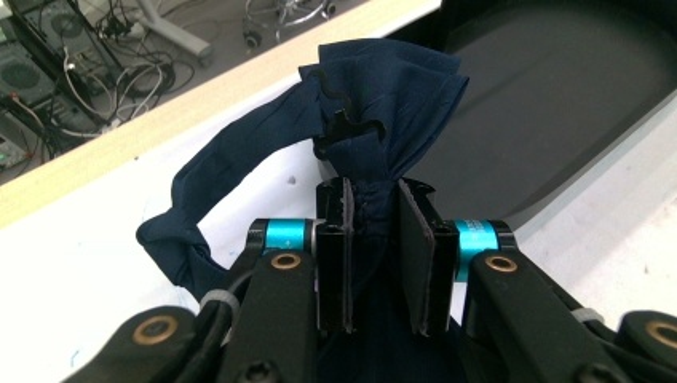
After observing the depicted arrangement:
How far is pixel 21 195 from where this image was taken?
0.872ft

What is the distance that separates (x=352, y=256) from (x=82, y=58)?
1523 millimetres

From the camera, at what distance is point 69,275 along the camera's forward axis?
0.682 ft

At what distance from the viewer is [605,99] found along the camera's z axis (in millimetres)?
237

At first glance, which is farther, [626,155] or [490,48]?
[490,48]

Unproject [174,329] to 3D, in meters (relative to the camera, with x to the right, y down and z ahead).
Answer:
(-0.027, 0.022, 0.056)

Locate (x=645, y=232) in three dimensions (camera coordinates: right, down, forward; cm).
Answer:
(16.5, 2.2, 18.5)

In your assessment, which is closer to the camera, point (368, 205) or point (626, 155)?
point (368, 205)

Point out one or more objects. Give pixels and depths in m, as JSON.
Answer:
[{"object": "bunched dark blue cloth", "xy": [376, 120], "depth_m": 0.087}]

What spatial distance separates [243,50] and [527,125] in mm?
1386

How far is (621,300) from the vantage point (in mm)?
167

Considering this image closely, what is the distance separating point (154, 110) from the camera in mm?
307

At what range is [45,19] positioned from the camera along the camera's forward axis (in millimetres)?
1118

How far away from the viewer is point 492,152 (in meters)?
0.22

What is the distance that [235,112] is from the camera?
268 mm

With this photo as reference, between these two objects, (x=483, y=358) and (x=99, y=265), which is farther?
(x=99, y=265)

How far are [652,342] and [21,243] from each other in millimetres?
308

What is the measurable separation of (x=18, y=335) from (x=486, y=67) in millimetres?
349
